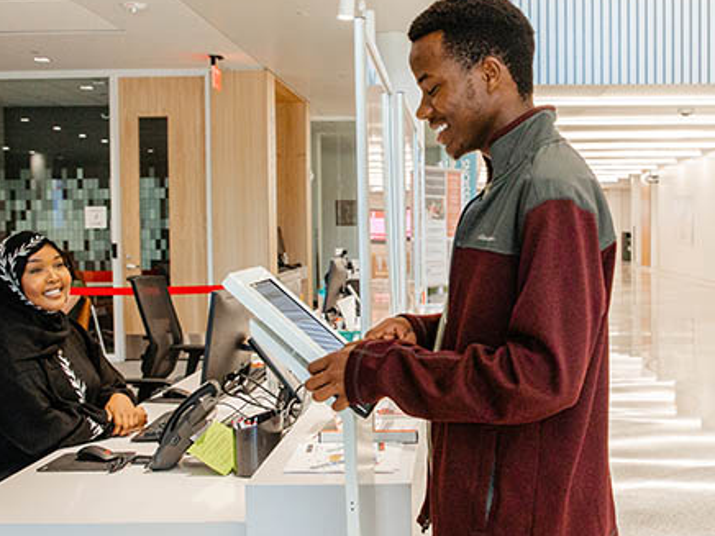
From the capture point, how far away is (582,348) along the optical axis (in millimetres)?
1362

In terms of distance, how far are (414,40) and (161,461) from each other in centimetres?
159

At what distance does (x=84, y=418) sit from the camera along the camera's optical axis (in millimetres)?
3333

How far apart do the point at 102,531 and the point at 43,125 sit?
9216mm

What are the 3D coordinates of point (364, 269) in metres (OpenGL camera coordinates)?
(0.02, 0.00, -2.16)

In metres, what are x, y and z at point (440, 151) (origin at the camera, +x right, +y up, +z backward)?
(1.31, 1.84, -15.62)

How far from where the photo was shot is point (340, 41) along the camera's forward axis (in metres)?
9.68

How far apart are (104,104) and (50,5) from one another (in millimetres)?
3033

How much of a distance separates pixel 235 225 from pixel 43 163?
2185mm

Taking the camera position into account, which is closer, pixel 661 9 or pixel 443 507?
pixel 443 507

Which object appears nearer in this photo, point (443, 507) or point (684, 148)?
point (443, 507)

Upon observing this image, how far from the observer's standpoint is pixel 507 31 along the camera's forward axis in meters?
1.50

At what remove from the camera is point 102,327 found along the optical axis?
431 inches

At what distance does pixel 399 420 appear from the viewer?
9.48ft

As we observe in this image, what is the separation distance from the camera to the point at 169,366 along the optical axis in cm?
653

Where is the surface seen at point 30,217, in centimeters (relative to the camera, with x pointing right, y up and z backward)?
(-355, 55, -1081)

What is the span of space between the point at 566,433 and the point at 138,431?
2.27 meters

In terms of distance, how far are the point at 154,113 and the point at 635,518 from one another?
7.68m

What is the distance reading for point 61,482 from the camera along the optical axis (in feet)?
8.83

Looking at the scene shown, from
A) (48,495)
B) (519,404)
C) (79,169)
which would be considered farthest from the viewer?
(79,169)

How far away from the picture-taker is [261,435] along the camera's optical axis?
8.92 ft

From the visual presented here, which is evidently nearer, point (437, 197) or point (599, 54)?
point (437, 197)

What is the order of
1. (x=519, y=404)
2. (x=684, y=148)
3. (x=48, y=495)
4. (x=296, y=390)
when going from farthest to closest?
(x=684, y=148)
(x=48, y=495)
(x=296, y=390)
(x=519, y=404)
